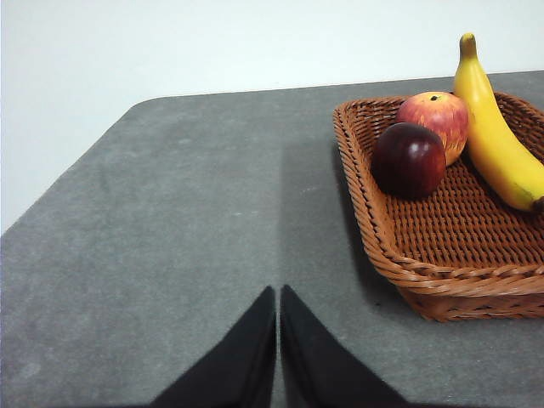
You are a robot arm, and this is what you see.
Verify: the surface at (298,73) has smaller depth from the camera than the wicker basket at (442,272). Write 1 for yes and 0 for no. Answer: 0
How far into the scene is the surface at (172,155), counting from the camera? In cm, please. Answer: Approximately 49.5 centimetres.
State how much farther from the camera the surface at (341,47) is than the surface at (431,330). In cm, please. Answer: Approximately 42.7 centimetres.
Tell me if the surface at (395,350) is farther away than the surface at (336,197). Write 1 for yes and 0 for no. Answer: 0
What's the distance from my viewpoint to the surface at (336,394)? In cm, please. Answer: Approximately 6.8 centimetres.
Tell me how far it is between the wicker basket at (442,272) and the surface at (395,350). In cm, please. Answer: Approximately 6.4 centimetres.
